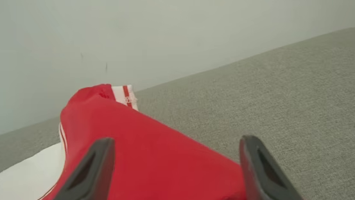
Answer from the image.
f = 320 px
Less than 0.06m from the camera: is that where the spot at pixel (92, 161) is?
no

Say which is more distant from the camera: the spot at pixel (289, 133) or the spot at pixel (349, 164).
the spot at pixel (289, 133)

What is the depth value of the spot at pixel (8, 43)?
approx. 0.560m

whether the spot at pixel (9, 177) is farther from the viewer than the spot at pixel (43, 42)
no

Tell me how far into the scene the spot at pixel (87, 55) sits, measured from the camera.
approx. 0.580m

